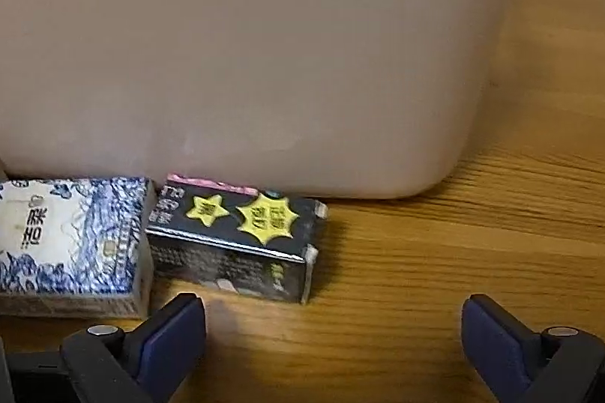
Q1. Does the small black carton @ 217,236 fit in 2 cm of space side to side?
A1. No.

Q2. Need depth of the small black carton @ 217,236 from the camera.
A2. 6.3 in from the camera.

